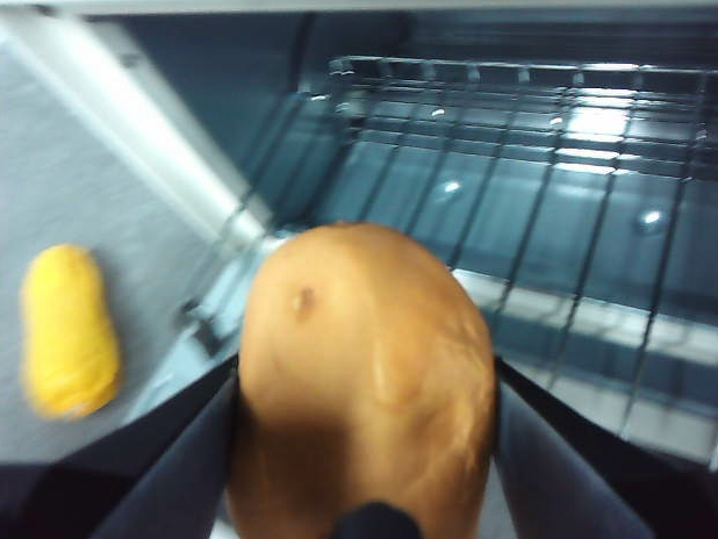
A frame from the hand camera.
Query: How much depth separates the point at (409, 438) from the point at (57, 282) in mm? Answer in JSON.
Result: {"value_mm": 241}
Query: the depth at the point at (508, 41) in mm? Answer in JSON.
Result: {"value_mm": 282}
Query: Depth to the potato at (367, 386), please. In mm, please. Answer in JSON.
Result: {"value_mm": 90}
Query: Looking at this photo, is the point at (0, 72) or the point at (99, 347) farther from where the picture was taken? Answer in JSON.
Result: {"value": "point at (0, 72)"}
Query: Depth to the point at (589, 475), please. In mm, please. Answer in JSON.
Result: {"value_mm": 83}
